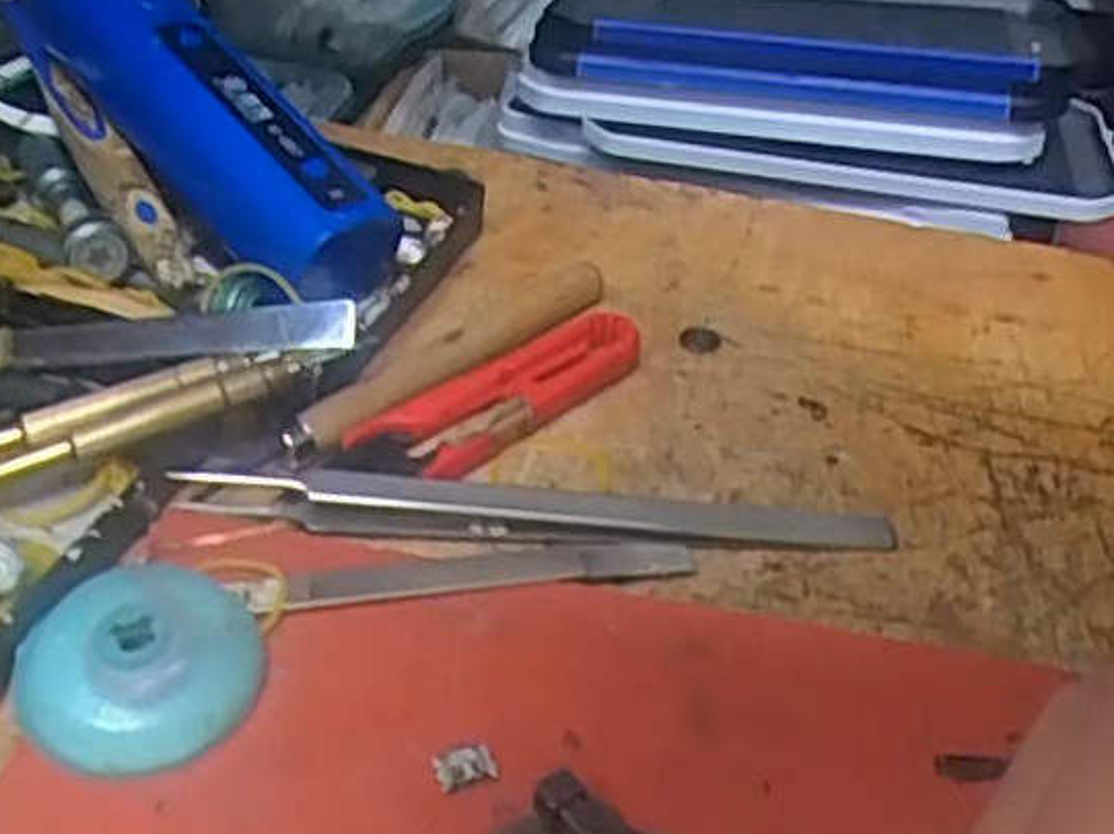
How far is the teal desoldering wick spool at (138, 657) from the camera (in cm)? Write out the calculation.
Edge pixels: (13, 668), (267, 668)
Actual size parallel to the image plane ≈ 4.7 cm
Apparent size = 267 − 13 = 254 px
Focal length ≈ 1280 px
Distance = focal length × actual size ÷ apparent size = 1280 × 4.7 ÷ 254 = 23.7 cm
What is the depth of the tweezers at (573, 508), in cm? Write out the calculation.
Edge pixels: (167, 477), (895, 535)
Actual size parallel to the image plane ≈ 16.0 cm
Apparent size = √((895 − 167)² + (535 − 477)²) = 730 px
Distance = focal length × actual size ÷ apparent size = 1280 × 16.0 ÷ 730 = 28.1 cm
